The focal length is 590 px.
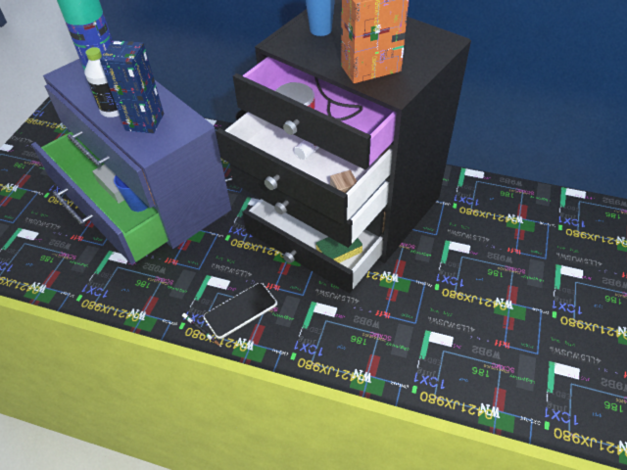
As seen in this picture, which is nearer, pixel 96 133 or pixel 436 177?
pixel 96 133

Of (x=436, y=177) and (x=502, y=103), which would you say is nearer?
(x=436, y=177)

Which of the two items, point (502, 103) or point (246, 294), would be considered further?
point (502, 103)

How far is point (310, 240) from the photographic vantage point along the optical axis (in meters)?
1.466

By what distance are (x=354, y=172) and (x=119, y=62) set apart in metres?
0.526

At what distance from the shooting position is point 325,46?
1195mm

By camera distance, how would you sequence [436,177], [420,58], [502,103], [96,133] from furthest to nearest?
[502,103], [436,177], [96,133], [420,58]

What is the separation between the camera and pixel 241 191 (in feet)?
5.237

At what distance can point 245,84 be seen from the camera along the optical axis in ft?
3.791

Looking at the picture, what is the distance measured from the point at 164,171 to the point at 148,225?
16.2 cm

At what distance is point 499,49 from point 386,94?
0.640 meters

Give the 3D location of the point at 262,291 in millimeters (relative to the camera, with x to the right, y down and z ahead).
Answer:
(-121, 132, 1380)

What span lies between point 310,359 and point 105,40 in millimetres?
885

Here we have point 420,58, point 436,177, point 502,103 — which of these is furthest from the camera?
point 502,103

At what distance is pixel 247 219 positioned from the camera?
144.2 centimetres

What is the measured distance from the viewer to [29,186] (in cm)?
163.1

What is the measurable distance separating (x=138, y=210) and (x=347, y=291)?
0.594m

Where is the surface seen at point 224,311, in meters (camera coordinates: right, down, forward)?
(-0.203, 0.176, 1.348)

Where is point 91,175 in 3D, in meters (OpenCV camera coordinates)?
(-0.614, -0.164, 1.629)

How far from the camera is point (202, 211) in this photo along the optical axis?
1.476 metres

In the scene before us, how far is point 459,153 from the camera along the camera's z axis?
1.877 metres

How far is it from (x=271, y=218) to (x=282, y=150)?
0.285 m

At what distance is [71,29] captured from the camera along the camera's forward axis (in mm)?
1353
